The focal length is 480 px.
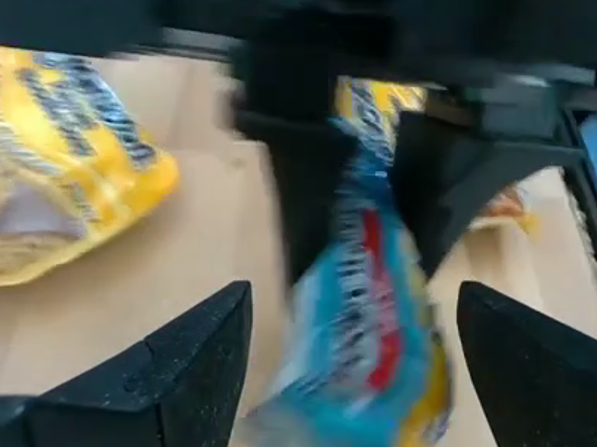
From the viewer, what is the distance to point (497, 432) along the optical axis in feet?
0.289

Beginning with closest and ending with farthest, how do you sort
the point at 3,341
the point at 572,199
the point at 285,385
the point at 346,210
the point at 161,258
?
the point at 285,385
the point at 346,210
the point at 3,341
the point at 161,258
the point at 572,199

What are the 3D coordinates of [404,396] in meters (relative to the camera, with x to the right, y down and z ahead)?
(0.023, 0.037, 0.102)

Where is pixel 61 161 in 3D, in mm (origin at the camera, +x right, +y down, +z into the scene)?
(-113, -30, 230)

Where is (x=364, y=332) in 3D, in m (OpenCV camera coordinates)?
(0.015, 0.025, 0.109)

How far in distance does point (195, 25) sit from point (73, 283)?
0.582 ft

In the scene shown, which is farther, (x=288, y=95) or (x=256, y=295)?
(x=256, y=295)

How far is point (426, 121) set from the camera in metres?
0.141

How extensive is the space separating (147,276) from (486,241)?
0.208 meters

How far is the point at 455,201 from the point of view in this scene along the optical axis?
0.128 metres

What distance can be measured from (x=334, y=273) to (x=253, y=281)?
0.458 ft

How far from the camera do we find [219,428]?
0.273ft

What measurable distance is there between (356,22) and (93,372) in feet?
0.290

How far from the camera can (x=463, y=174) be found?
0.123m

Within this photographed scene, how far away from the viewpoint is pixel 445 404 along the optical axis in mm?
106

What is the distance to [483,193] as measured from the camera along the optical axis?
127 millimetres

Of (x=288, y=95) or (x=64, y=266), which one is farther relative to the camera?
(x=64, y=266)

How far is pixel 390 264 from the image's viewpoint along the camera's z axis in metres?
0.124

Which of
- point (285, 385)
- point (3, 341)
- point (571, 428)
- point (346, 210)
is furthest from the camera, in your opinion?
point (3, 341)

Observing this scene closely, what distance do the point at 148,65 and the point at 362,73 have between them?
0.246 metres

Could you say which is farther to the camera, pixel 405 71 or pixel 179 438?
pixel 405 71

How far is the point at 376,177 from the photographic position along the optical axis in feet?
0.488

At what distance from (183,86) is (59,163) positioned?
0.385ft
